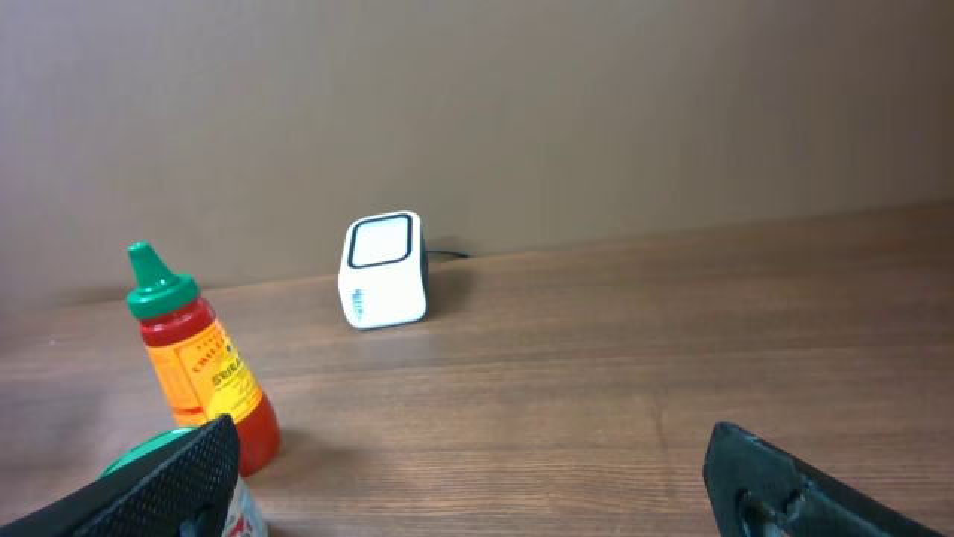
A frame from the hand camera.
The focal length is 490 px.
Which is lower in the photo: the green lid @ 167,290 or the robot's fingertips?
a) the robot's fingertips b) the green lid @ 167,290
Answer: a
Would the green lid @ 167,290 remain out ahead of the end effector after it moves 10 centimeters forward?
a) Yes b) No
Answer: a
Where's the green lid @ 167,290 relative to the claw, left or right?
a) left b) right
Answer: a
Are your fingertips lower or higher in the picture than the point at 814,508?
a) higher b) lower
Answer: a
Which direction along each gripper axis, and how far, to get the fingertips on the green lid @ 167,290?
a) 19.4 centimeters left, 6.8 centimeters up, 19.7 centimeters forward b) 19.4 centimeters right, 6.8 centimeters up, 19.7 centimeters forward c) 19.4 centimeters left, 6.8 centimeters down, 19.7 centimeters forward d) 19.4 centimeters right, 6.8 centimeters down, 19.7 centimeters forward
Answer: c
